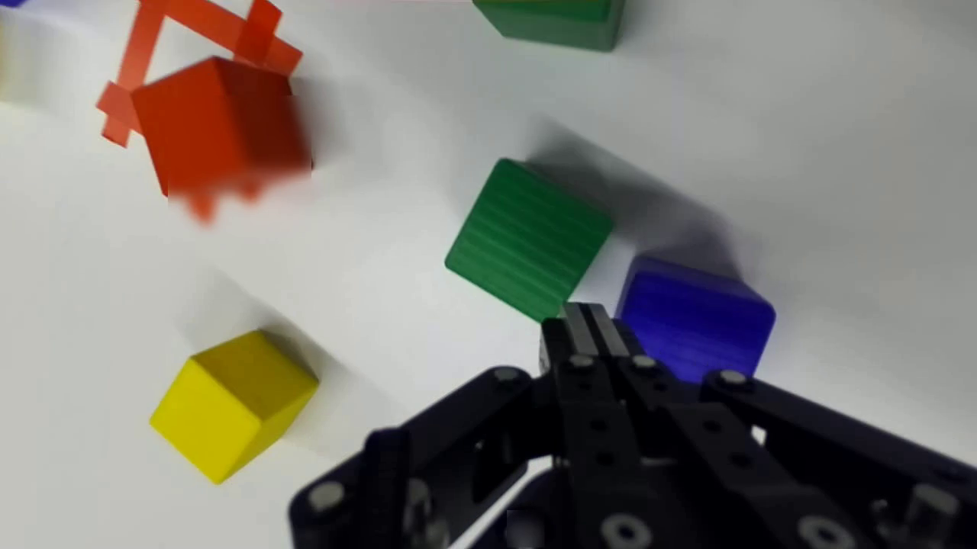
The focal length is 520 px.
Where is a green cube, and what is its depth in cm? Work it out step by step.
Pixel: (530, 239)
Edges: (470, 209), (584, 275)
Span in pixels = √((584 − 470)² + (275 − 209)²) = 132 px
Real span ≈ 5.0 cm
Distance from the camera = focal length × real span / span in pixels = 520 × 5.0 / 132 = 19.7 cm
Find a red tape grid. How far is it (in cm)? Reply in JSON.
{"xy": [209, 23], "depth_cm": 27.1}
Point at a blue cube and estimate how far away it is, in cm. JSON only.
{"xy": [695, 320], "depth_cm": 18.5}
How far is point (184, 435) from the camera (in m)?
0.26
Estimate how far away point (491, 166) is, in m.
0.25
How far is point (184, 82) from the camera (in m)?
0.22
